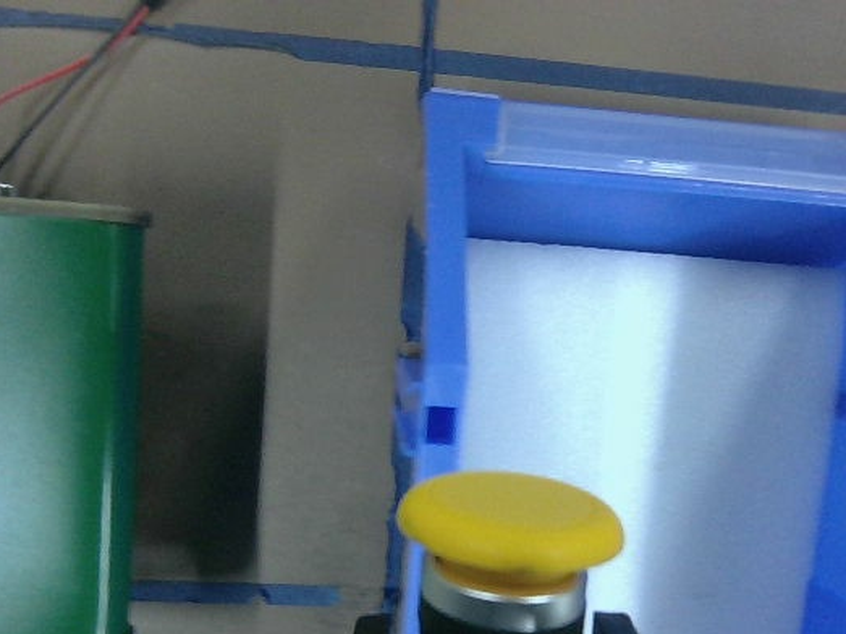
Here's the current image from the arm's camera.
Question: Would a student be correct in claiming the camera is closer to the white foam seen at (665, 384) than to the yellow button seen at (524, 529)?
Answer: no

Question: If this photo were flipped top to bottom, would the white foam seen at (665, 384) appear to the left or right of the yellow button seen at (524, 529)?
Answer: right

Question: Flicking between left and right images of a stereo camera here, which would appear to jump less: the white foam seen at (665, 384) or the yellow button seen at (524, 529)?
Answer: the white foam

Question: Which way does the yellow button seen at (524, 529) slide in the picture if it's pulled toward the white foam seen at (665, 384), left or right?
Answer: right

Question: In a Cartesian frame with y pointing up over the image, would subtracting the y of the white foam seen at (665, 384) from the y of the yellow button seen at (524, 529) give a negative or positive number?
Answer: negative

